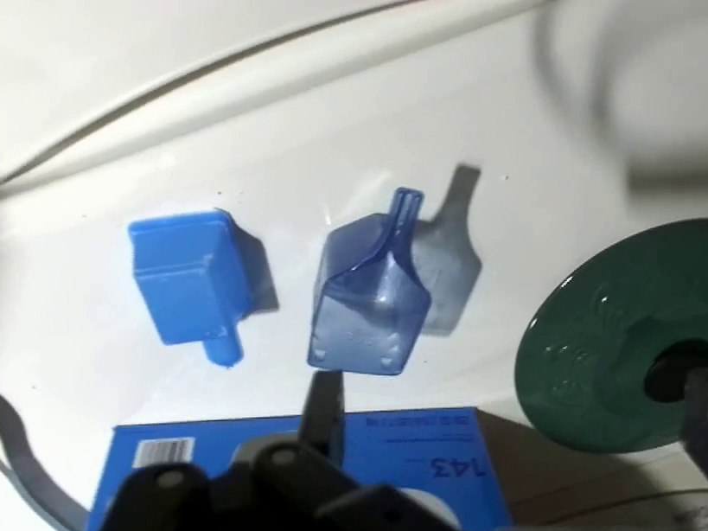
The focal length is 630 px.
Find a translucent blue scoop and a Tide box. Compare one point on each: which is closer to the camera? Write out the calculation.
Translucent blue scoop: at (373, 299), depth ~ 37.0 cm
Tide box: at (415, 451), depth ~ 48.5 cm
Depths: 37.0 < 48.5
Closer: translucent blue scoop
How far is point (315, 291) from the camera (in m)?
0.405
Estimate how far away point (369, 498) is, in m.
0.096
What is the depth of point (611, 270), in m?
0.465
